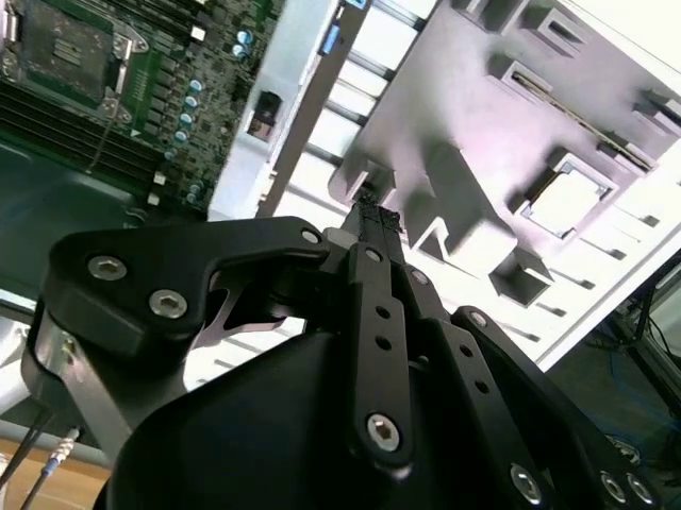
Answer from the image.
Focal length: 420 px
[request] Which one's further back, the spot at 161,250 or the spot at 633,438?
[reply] The spot at 633,438
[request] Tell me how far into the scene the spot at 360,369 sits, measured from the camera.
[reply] 7.3 centimetres
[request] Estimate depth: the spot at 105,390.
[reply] 6.6 centimetres
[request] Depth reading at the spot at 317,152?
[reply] 35.2 centimetres
